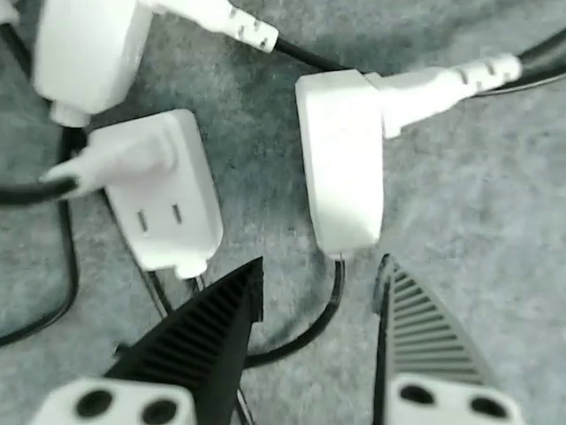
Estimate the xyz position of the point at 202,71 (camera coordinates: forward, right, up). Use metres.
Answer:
(0.131, -0.026, 0.047)

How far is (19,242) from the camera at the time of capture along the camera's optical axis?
0.155 m

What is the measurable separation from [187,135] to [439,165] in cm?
8.4

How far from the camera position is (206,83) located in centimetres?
13.2

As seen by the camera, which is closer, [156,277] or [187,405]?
[187,405]

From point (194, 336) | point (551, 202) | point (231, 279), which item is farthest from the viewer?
point (551, 202)

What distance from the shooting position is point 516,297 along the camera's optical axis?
14.9 centimetres

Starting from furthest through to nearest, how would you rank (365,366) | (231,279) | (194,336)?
(365,366), (231,279), (194,336)

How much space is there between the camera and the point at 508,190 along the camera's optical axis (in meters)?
0.137

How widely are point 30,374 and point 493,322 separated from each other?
195mm

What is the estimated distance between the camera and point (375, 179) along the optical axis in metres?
0.109

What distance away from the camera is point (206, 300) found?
4.15 inches

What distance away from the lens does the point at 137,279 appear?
0.158 metres

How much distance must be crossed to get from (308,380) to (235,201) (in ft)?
0.271

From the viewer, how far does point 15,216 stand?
15.2 cm

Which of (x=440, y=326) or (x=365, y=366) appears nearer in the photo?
(x=440, y=326)

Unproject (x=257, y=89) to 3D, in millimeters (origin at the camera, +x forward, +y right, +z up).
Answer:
(132, -8, 41)

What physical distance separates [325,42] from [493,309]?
114 millimetres

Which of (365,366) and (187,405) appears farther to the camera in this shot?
(365,366)

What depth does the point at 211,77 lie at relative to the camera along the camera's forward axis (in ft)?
0.432

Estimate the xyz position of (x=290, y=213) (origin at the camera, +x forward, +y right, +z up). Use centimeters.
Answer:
(14.5, 0.3, 0.0)

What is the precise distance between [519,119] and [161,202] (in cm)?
11.8

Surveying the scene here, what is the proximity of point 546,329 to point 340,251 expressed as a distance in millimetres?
94
